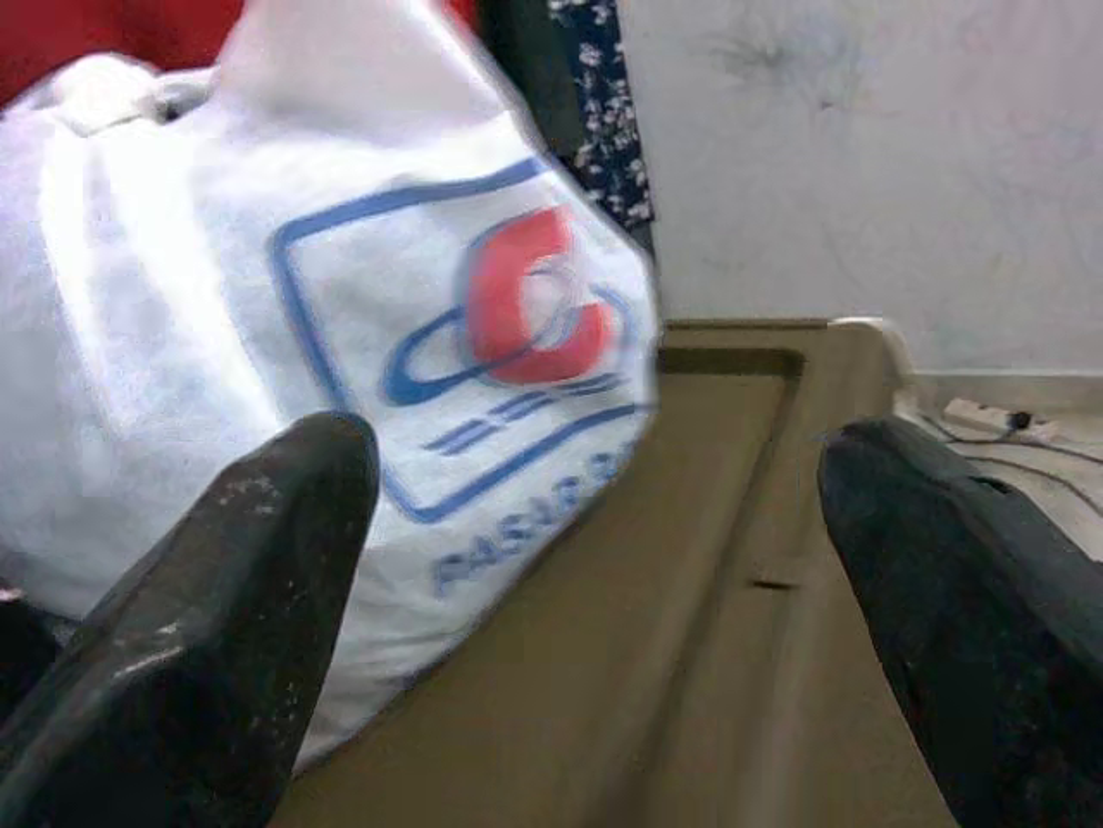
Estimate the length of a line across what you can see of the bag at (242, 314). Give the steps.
Physical size ≈ 23.2 cm
Edges: (46, 85), (490, 604)
Size in the image = √((490 − 46)² + (604 − 85)²) = 683 px
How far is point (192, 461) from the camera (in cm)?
18.5
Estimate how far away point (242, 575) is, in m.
0.061
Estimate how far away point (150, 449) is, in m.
0.184
